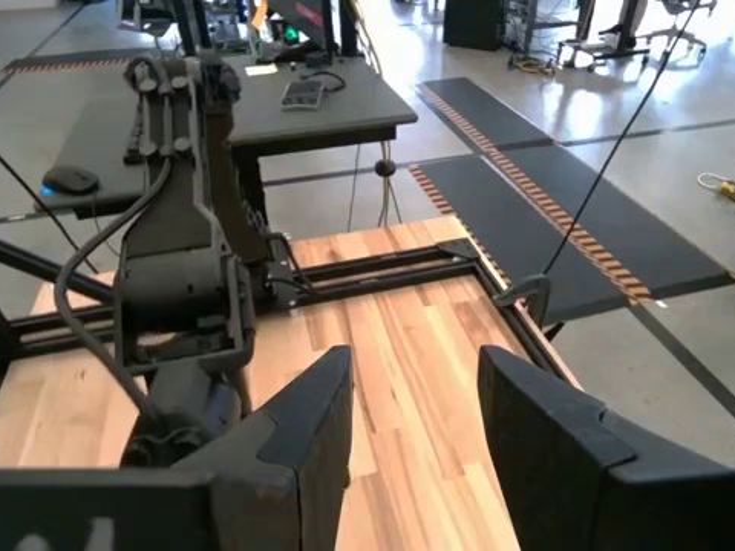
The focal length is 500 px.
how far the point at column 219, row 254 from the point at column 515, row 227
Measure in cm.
234.8 cm
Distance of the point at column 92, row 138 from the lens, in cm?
117.3 cm
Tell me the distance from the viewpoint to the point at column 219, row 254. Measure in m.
0.320 m
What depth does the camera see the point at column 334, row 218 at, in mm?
2557 mm
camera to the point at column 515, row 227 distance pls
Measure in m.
2.502 m
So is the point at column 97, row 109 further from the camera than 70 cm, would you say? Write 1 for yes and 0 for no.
1
